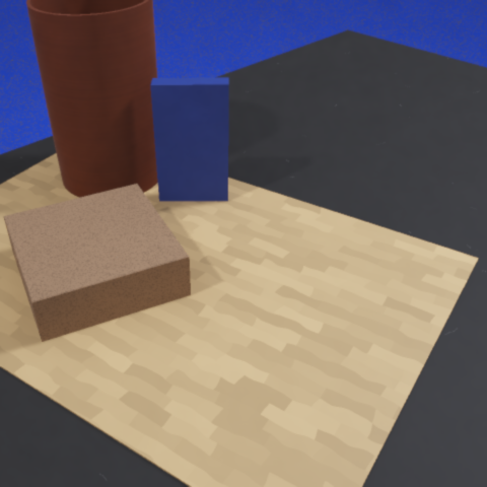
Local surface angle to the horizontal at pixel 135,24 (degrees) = 90
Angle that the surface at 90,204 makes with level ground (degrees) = 0
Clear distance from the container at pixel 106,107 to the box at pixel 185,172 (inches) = 0.6
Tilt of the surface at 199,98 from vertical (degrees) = 0
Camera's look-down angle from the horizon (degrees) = 37
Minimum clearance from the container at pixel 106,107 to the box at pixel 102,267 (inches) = 2.0
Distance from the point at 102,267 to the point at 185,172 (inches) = 8.0
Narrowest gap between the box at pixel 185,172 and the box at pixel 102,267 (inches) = 1.7
